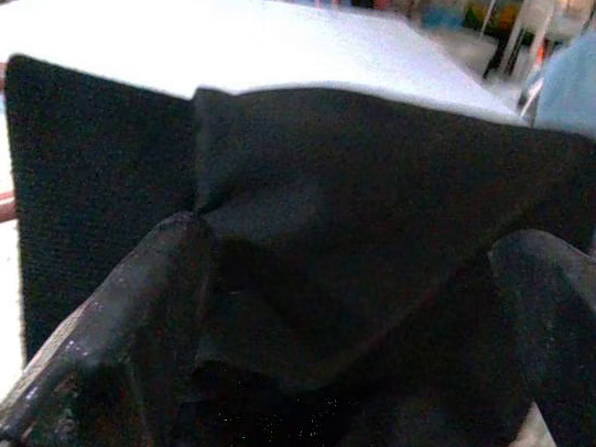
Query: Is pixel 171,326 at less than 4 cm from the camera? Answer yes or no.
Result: No.
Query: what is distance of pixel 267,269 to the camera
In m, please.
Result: 0.108 m.
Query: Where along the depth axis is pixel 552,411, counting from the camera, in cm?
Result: 7.6 cm.
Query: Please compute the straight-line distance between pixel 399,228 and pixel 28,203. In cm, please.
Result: 8.2 cm.
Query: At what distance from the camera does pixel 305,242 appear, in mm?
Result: 106 mm.
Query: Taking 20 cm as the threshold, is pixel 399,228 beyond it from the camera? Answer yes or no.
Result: No.
